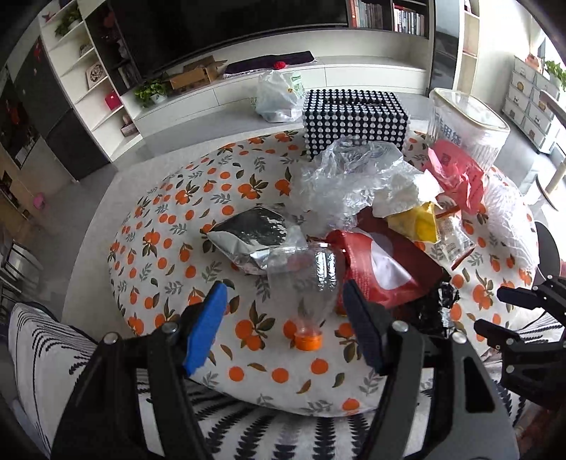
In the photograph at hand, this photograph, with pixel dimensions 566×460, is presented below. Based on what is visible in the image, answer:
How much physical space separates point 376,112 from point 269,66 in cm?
152.5

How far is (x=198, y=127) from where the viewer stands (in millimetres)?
1473

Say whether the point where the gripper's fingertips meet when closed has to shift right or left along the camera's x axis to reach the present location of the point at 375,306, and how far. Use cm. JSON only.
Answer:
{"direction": "right", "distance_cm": 4.2}

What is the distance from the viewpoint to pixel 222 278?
0.299 m

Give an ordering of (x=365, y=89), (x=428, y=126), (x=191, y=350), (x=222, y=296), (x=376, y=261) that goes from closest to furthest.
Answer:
(x=191, y=350) < (x=222, y=296) < (x=376, y=261) < (x=428, y=126) < (x=365, y=89)

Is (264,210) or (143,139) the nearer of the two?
(264,210)

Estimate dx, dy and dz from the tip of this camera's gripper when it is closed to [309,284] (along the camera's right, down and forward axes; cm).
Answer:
(2.6, 2.1, 8.9)

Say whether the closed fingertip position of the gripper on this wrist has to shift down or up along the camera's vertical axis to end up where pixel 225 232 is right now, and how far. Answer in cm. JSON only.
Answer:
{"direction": "up", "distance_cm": 3.2}

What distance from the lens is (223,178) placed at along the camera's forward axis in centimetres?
39.7

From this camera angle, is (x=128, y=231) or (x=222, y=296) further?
(x=128, y=231)

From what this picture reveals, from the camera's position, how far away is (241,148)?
17.76 inches

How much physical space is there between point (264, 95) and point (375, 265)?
1.352m

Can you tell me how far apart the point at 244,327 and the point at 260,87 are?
1.376 m

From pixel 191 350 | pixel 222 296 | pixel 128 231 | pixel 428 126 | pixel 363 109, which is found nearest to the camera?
pixel 191 350

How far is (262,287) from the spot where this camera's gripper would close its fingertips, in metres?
0.164

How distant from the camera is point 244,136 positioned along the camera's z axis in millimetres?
1237

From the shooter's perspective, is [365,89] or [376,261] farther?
[365,89]

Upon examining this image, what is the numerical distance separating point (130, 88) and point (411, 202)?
2.248m

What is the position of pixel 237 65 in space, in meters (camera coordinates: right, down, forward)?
(-0.389, -1.376, 1.410)

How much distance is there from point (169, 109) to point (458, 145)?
2019mm

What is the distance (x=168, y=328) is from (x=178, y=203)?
359mm

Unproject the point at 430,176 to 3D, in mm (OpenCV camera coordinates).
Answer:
(201, -74, 243)

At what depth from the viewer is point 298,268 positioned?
0.226 m

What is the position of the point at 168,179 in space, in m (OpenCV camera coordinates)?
(-0.271, -0.119, 0.447)

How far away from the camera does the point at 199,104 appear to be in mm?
1508

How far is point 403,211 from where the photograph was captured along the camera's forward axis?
0.241 meters

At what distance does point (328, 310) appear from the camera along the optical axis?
22.1cm
